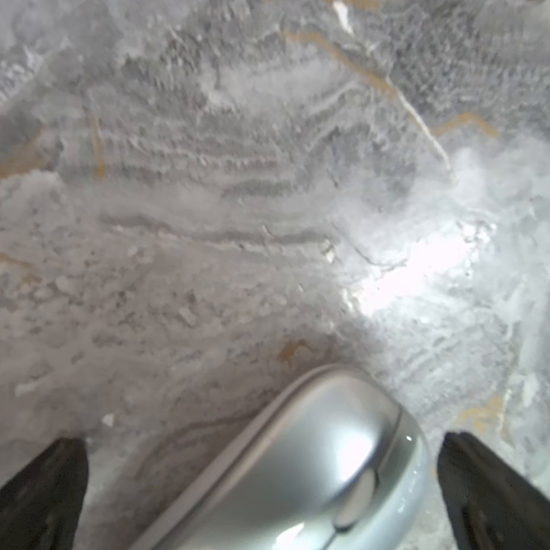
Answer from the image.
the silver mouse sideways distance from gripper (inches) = 0.5 to the right
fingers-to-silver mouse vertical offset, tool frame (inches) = 0.2 down
